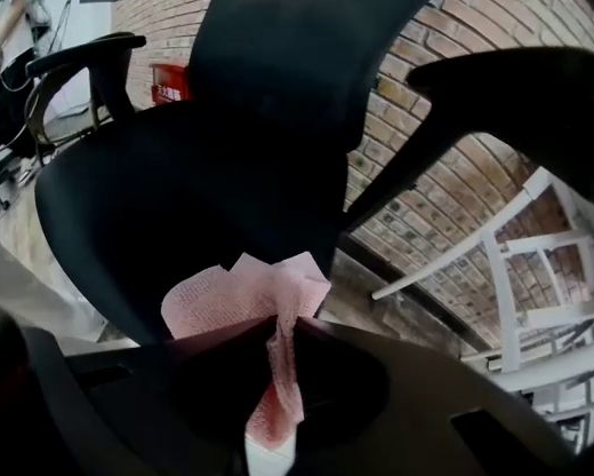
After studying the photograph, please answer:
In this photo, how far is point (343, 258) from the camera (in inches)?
29.30

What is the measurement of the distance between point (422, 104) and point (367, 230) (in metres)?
0.452

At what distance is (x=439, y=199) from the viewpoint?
44.7cm

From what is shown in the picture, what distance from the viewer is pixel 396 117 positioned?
1.205 ft

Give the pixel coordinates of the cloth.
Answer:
[248,292]

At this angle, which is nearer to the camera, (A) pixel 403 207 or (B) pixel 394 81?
(B) pixel 394 81

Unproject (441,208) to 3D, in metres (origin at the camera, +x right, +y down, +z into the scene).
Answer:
(0.461, -0.085, 0.459)

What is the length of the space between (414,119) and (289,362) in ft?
1.829

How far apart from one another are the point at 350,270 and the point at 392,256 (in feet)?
0.602

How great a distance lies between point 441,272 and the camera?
0.579m

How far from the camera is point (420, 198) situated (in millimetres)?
474

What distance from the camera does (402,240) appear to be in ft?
1.941

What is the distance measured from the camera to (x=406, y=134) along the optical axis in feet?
1.258

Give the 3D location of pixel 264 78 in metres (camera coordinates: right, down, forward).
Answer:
(-0.063, -0.332, 0.271)

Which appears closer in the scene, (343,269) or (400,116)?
(400,116)

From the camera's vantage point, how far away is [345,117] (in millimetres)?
303

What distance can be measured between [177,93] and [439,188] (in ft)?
3.053

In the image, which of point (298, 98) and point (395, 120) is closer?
point (298, 98)
